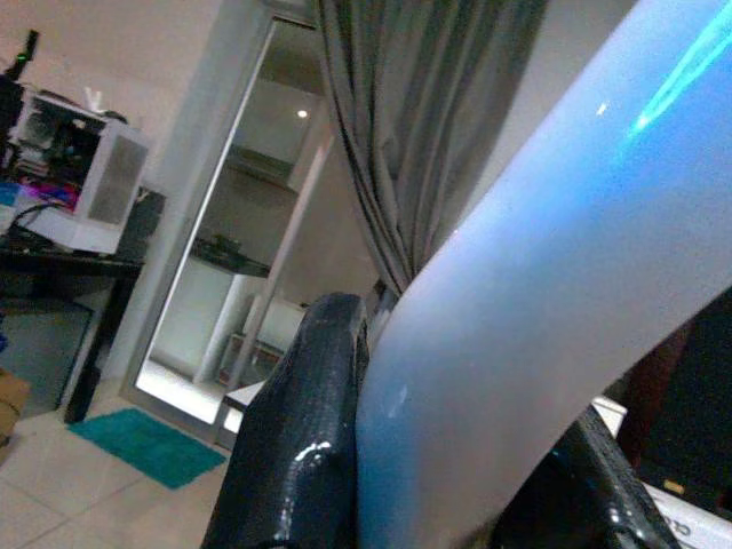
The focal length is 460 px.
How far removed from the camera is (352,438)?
2.28 inches

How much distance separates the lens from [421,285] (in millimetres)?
65

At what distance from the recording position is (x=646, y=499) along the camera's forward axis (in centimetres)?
6.2

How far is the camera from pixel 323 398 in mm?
59

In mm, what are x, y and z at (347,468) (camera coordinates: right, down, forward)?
(-2, 24, 55)

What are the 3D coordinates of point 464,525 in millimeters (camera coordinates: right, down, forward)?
(13, 34, 62)

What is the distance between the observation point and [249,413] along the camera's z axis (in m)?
0.06

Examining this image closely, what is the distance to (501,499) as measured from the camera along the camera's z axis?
61mm

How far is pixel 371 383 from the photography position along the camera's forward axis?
0.205 ft

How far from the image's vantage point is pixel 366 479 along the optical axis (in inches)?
2.36

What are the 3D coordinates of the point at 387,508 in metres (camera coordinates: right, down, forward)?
(0.003, 0.031, 0.060)

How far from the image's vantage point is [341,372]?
0.07 m
